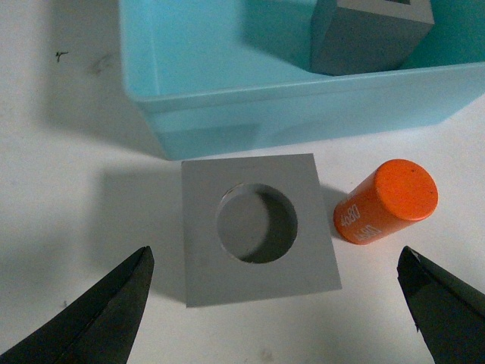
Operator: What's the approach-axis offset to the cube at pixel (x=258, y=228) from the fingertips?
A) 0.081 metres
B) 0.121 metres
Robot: A
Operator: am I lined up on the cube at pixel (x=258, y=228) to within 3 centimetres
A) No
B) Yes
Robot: A
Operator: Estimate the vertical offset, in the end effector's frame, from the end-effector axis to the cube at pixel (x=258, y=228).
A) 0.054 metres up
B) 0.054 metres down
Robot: B
